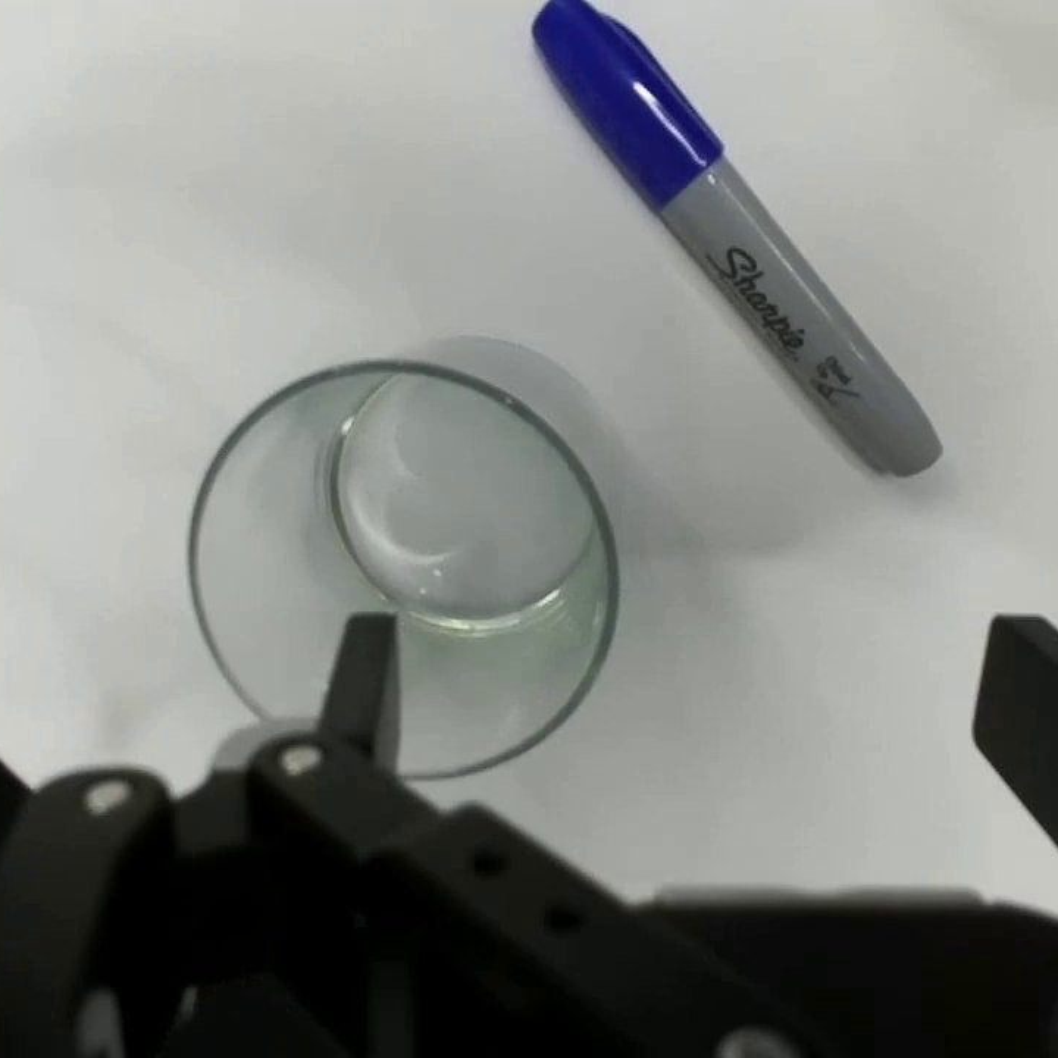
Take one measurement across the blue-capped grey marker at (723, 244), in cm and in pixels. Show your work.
True span ≈ 1.9 cm
Endpoints: (698, 265), (767, 210)
Span in the image = √((767 − 698)² + (265 − 210)²) = 88 px
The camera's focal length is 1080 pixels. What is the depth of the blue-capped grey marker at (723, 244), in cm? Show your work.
Distance = focal length × true span ÷ span in the image = 1080 × 1.9 ÷ 88 = 23.3 cm
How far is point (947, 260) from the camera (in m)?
0.252
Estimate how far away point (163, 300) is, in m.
0.281
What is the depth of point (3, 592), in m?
0.307
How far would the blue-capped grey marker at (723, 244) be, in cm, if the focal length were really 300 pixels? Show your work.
Distance = focal length × true span ÷ span in the image = 300 × 1.9 ÷ 88 = 6.5 cm
